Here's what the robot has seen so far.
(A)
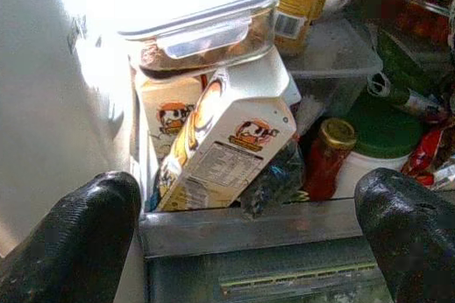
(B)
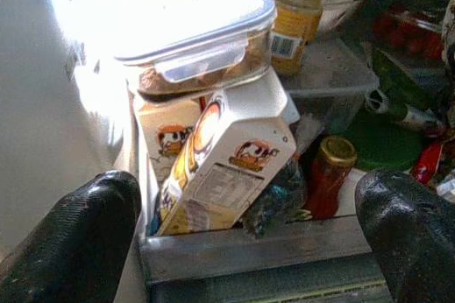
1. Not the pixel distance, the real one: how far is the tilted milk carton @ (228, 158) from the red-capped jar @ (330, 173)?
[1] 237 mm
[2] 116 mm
[2] 116 mm
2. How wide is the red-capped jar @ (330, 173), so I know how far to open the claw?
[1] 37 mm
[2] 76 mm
[1] 37 mm
